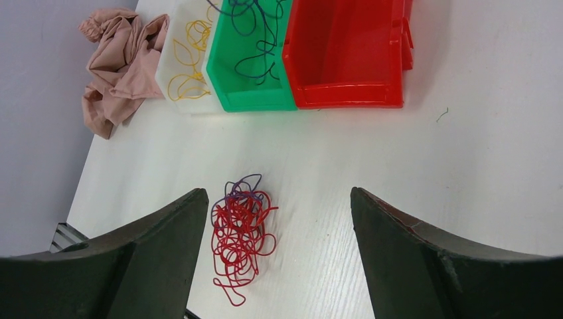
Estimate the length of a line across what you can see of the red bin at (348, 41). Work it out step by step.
Physical size ≈ 12.8 cm
Opposite edges: (283, 54), (411, 54)
Apparent size = 411 − 283 = 128 px
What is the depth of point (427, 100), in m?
0.29
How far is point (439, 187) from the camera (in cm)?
26.9
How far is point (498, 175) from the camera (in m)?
0.25
